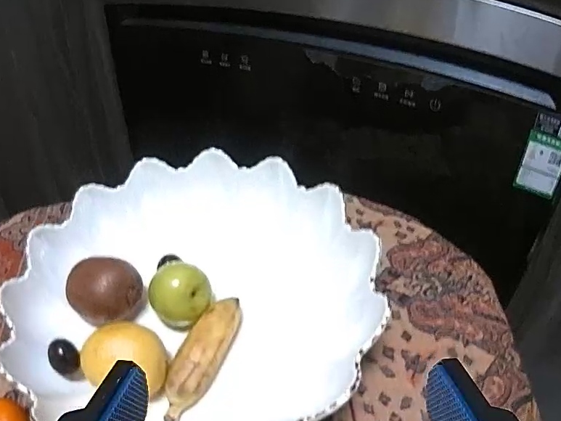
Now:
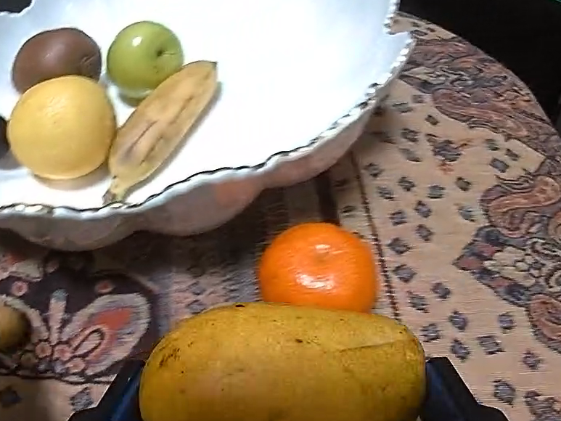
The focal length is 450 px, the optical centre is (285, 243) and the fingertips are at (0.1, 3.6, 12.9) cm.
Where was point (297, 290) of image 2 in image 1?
out of view
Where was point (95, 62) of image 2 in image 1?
[139, 292]
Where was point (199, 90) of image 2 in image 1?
[228, 331]
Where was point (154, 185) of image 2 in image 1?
[199, 407]
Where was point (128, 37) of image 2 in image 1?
[168, 277]
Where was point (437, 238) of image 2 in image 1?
out of view
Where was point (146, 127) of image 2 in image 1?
[192, 368]
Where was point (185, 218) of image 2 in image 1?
out of view
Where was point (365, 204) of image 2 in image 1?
[353, 419]
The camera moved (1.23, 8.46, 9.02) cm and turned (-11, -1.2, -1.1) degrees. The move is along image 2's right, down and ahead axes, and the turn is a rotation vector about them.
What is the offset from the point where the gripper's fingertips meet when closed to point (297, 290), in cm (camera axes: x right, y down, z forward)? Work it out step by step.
In image 1: out of view, so can't triangulate
Depth by eye ≈ 16.2 cm
Right of the camera = (x − centre x) × depth / focal length = (297 − 285) × 16.2 / 450 = 0.4 cm
Down from the camera = (y − centre y) × depth / focal length = (290 − 243) × 16.2 / 450 = 1.7 cm
From the fingertips = (right, down, depth) − fingertips = (0.4, 1.7, 16.2) − (0.1, 3.6, 12.9) = (0.3, -1.9, 3.3) cm
Would closing now pinch that exact spot? no
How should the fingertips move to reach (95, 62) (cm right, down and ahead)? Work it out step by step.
In image 1: (139, 292)
Lens distortion: too large to triangulate
Depth by eye ≈ 24.9 cm
Right of the camera ≈ -12.0 cm
Down from the camera ≈ -11.4 cm
From the fingertips = (right, down, depth) − fingertips = (-12.0, -11.4, 24.9) − (0.1, 3.6, 12.9) = (-12.1, -15.0, 12.0) cm
Would closing now pinch that exact spot? no
